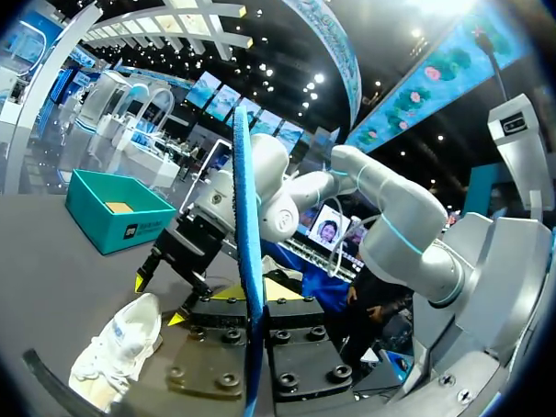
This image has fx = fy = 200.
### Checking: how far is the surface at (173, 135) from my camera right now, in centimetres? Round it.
Estimated at 559cm.

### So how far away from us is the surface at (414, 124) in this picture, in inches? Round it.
Roughly 144in from the viewpoint.

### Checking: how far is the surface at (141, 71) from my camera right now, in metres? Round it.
Estimated at 4.75m.

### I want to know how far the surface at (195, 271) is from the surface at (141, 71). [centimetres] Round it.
I get 877cm.

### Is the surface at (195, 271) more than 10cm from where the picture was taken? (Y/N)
Y

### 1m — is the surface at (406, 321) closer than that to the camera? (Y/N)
N

